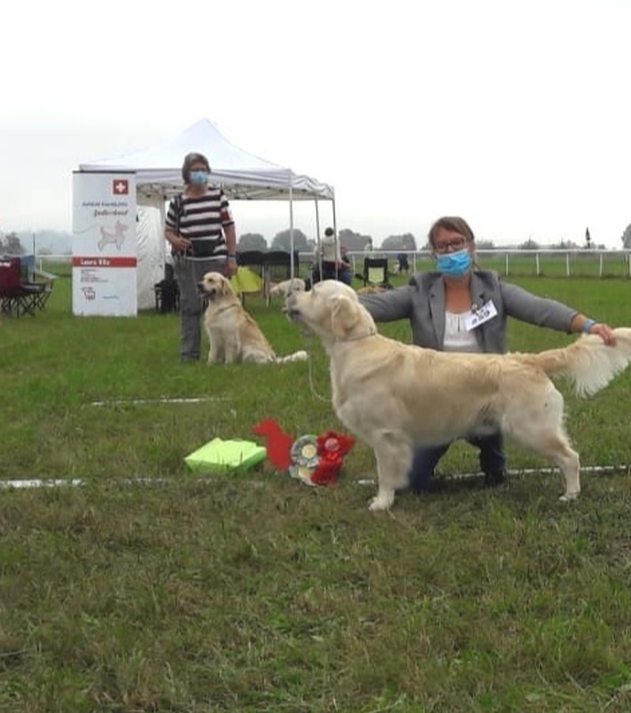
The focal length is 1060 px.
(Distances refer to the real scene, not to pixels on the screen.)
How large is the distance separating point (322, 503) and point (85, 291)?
1335 centimetres

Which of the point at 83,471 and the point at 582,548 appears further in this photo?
the point at 83,471

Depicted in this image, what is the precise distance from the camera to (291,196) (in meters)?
17.6

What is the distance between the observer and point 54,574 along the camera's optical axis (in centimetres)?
380

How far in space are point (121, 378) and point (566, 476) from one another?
16.4ft

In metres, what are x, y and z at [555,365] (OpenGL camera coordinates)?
(1.07, -0.04, -4.71)

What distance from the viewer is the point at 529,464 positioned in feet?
18.5

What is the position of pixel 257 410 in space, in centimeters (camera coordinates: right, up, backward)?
(-39, -36, -716)

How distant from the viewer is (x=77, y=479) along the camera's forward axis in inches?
209

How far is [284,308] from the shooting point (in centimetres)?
504

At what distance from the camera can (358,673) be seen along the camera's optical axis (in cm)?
287

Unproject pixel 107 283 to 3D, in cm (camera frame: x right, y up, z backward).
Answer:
(-334, 117, -1733)

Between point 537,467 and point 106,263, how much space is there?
12789 millimetres

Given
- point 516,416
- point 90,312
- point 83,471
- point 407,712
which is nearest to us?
point 407,712

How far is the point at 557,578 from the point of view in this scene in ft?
11.7

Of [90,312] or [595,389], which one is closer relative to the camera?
[595,389]

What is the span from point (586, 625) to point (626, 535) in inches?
42.3

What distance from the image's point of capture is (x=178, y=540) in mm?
4165

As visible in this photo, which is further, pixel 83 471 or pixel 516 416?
pixel 83 471

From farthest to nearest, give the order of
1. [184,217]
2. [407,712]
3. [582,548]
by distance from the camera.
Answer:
[184,217] → [582,548] → [407,712]

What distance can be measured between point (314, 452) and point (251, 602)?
1.81m

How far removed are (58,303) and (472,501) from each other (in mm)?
17666

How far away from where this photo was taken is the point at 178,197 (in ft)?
33.0
